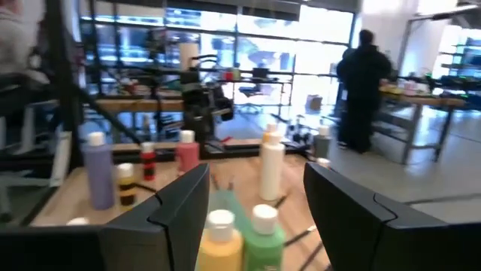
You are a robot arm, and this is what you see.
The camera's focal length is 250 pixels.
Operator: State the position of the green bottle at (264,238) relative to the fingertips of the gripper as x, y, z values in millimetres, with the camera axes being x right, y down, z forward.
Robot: [18, 95, 155]
